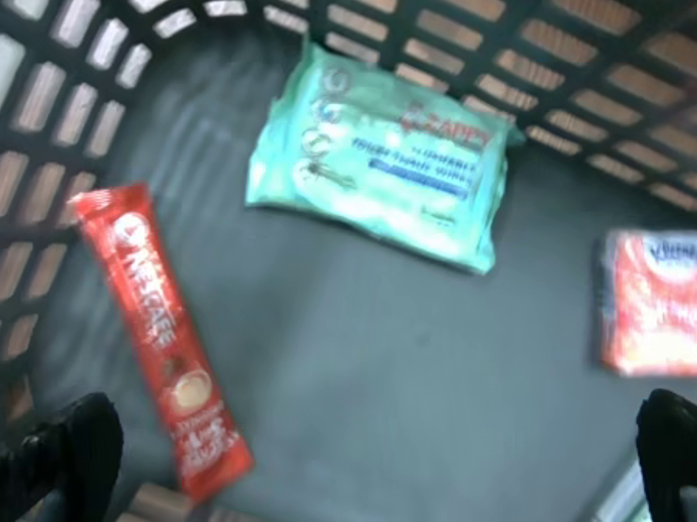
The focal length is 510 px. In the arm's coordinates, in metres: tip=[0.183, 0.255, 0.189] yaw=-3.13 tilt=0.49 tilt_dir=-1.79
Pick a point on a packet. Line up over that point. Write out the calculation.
Packet: pixel (112, 210)
Going straight down, the gripper lands at: (341, 312)
Offset right in the image ≈ -0.109 m
Offset up in the image ≈ 0.051 m
Image right, in the arm's axes = (cos(yaw), sin(yaw)) = (cos(-3.13), sin(-3.13)) = (-1.000, -0.012)
Image up, in the arm's axes = (-sin(yaw), cos(yaw)) = (0.012, -1.000)
Move = offset right × image right + offset up × image up = -0.109 × (-1.000, -0.012) + 0.051 × (0.012, -1.000) = (0.110, -0.050) m
New position = tip + move = (0.183, 0.255) + (0.110, -0.050) = (0.293, 0.205) m
Distance to move = √(0.110² + (-0.050)²) = 0.121 m
Lined up before moving (within 0.02 m)? 0.121 ≥ 0.02, so no
